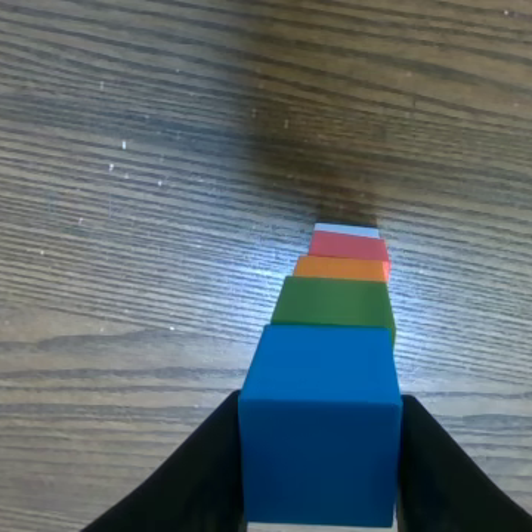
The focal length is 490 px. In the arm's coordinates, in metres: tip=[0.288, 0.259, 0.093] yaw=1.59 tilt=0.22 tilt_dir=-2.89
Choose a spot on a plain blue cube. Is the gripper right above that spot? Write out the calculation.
Plain blue cube: at (321, 421)
Going straight down, the gripper lands at: (320, 419)
Offset right in the picture ≈ 0.001 m
Offset up in the picture ≈ 0.012 m
Picture right, in the arm's axes = (cos(yaw), sin(yaw)) = (cos(1.59), sin(1.59)) = (-0.019, 1.000)
Picture up, in the arm's axes = (-sin(yaw), cos(yaw)) = (-1.000, -0.019)
Move = offset right * picture right + offset up * picture up = 0.001 * (-0.019, 1.000) + 0.012 * (-1.000, -0.019) = (-0.012, 0.001) m
New position = tip + move = (0.288, 0.259) + (-0.012, 0.001) = (0.276, 0.260) m
Distance to move = sqrt((-0.012)^2 + 0.001^2) = 0.012 m
Lined up (within 0.02 m)? 0.012 < 0.02, so yes
